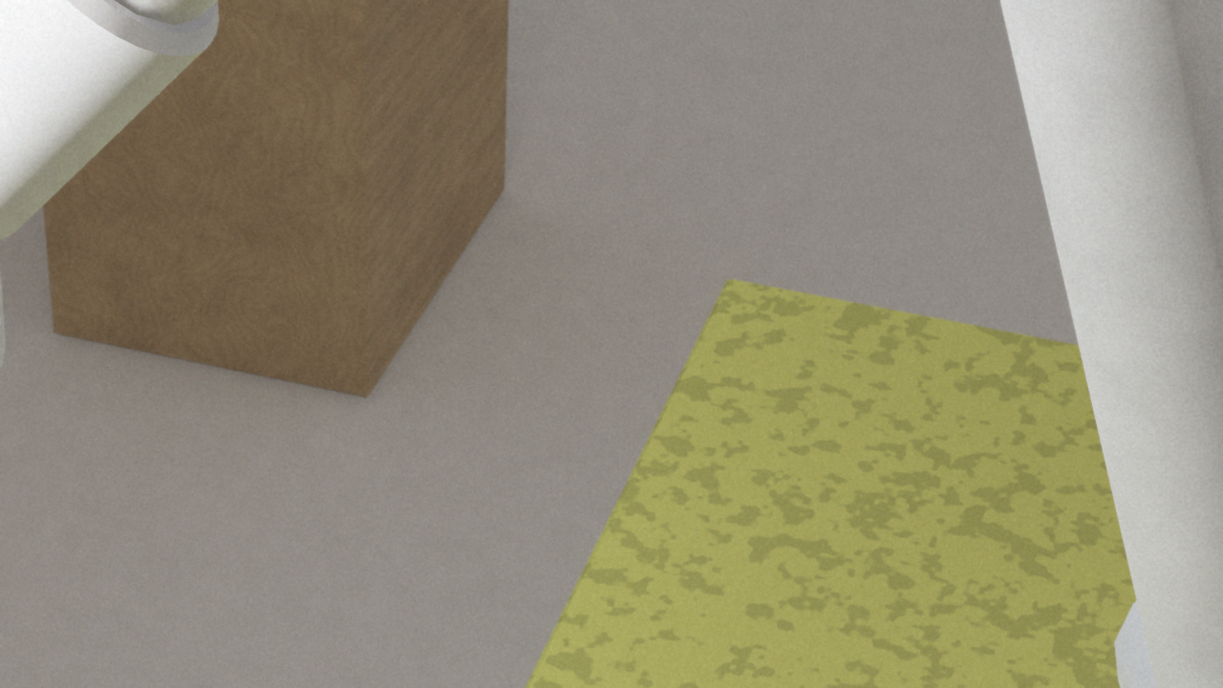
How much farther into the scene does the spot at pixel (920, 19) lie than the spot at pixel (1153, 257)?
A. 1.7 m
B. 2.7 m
B
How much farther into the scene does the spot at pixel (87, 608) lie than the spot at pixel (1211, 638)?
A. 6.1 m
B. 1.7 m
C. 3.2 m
B
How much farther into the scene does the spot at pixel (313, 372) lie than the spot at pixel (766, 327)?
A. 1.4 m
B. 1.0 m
A
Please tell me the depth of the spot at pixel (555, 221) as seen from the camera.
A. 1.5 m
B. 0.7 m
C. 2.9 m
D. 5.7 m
C
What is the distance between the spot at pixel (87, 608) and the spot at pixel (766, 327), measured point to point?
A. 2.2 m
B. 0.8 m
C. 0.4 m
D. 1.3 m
D
